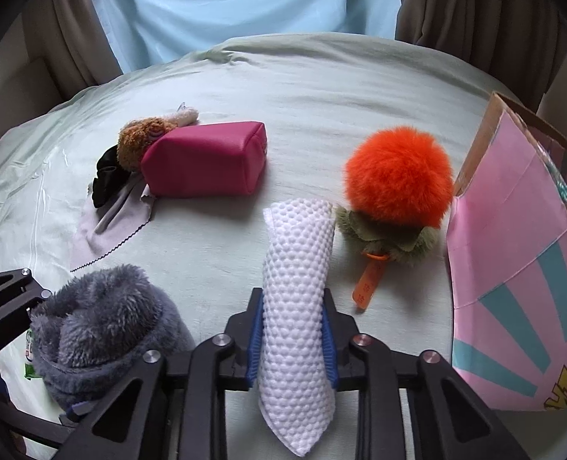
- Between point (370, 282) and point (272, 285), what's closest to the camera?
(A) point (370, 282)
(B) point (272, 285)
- (B) point (272, 285)
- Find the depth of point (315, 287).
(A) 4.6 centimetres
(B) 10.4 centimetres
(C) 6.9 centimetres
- (B) 10.4 centimetres
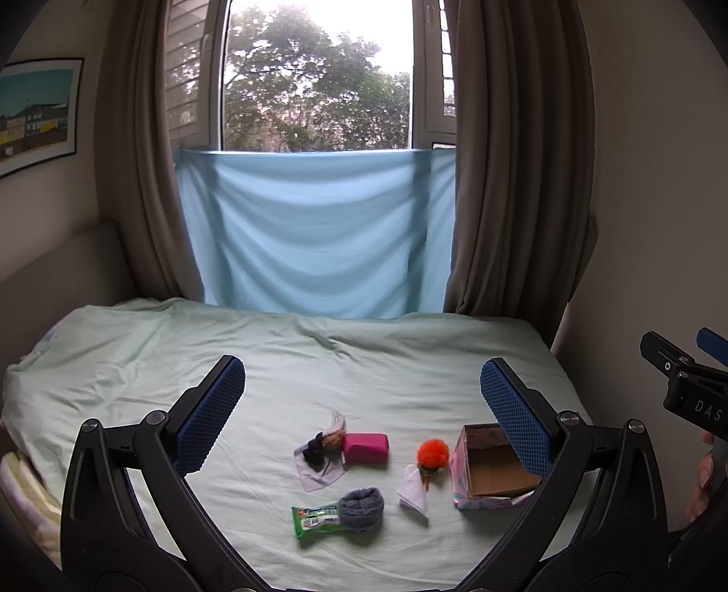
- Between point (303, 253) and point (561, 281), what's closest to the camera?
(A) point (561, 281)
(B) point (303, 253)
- (A) point (561, 281)
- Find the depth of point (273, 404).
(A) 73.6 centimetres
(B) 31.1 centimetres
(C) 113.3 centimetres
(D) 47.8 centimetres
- (A) 73.6 centimetres
